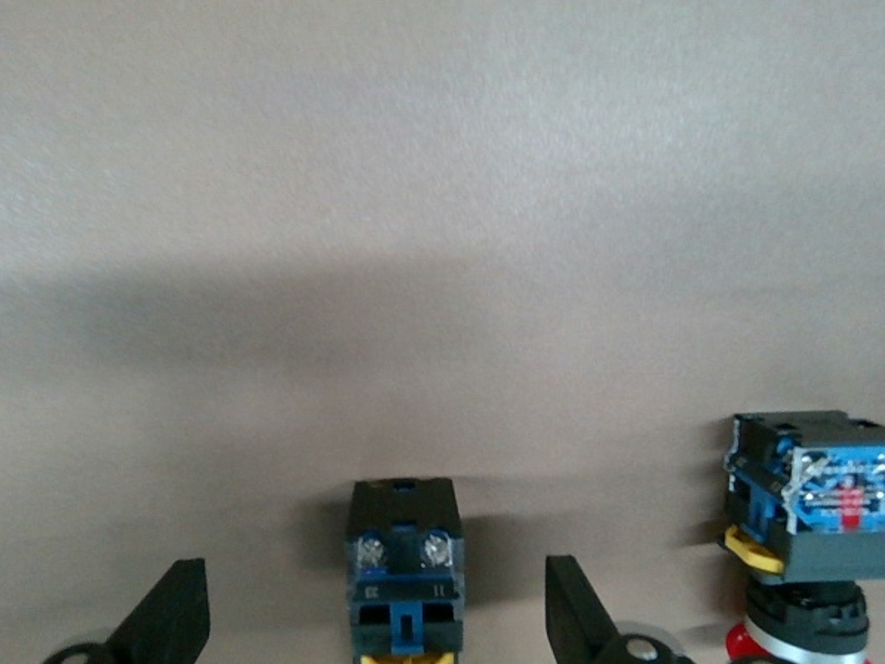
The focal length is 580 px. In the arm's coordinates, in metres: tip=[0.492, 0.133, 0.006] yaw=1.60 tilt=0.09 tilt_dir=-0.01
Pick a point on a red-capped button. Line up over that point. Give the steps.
Red-capped button: pixel (810, 549)
Spot straight below the gripper: (376, 566)
Offset right in the picture ≈ 0.111 m
Offset up in the picture ≈ 0.014 m
Picture right, in the arm's axes = (cos(yaw), sin(yaw)) = (cos(1.60), sin(1.60)) = (-0.029, 1.000)
Picture up, in the arm's axes = (-sin(yaw), cos(yaw)) = (-1.000, -0.029)
Move = offset right · picture right + offset up · picture up = 0.111 · (-0.029, 1.000) + 0.014 · (-1.000, -0.029) = (-0.017, 0.111) m
Target = tip + move = (0.492, 0.133) + (-0.017, 0.111) = (0.475, 0.244) m
Distance to move = √((-0.017)² + 0.111²) = 0.112 m
Lined up to begin with (within 0.02 m)? 0.112 ≥ 0.02, so no
